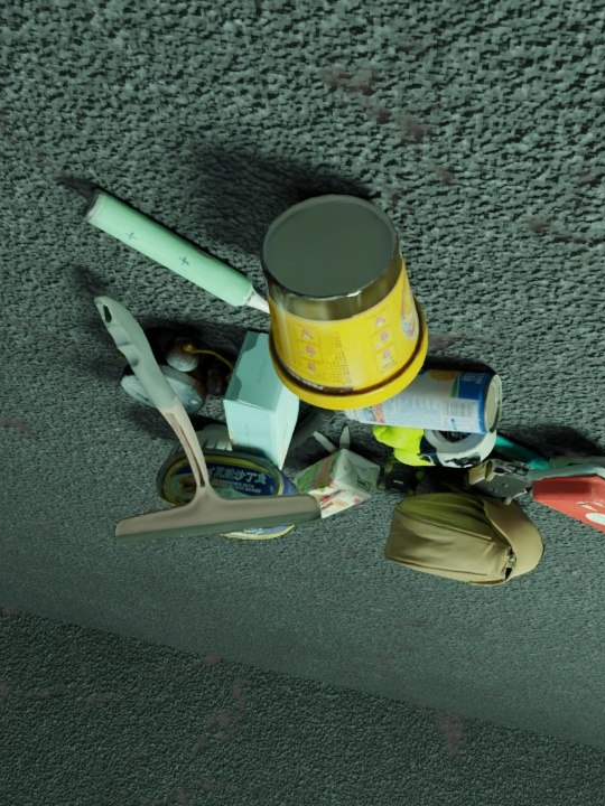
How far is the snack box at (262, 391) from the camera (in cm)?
98.7
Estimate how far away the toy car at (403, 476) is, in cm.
111.7
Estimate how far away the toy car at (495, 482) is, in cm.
105.4
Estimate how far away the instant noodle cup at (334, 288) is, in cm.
72.5
